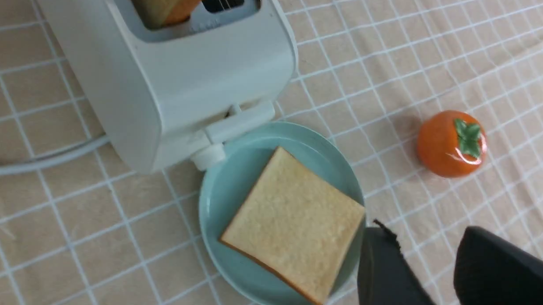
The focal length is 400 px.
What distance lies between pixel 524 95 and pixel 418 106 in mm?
239

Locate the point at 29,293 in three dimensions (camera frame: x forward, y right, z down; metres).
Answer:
(0.314, -0.190, 0.111)

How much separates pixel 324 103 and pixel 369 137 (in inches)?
2.77

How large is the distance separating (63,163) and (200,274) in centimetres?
15.6

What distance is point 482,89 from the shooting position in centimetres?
60.0

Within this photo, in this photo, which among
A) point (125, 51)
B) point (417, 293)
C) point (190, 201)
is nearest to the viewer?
point (417, 293)

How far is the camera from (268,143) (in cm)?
41.8

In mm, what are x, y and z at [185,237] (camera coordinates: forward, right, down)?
(376, -81, 80)

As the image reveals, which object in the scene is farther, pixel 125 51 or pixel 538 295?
pixel 125 51

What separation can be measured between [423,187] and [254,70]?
33.2cm

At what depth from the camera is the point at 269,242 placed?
1.198ft

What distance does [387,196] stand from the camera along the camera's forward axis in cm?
47.7

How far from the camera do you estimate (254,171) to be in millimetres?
393

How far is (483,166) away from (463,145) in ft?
0.45

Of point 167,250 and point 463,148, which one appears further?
point 463,148

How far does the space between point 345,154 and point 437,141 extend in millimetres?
105

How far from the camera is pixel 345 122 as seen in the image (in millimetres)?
478

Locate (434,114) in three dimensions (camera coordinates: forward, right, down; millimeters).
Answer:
(540, 219, -51)

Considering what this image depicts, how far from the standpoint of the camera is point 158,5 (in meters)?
0.22

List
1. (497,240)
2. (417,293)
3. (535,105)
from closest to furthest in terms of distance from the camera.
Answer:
(417,293) → (497,240) → (535,105)

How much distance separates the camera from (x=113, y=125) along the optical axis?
29.9cm

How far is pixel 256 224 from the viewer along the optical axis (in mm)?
365

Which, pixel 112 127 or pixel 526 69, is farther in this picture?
pixel 526 69
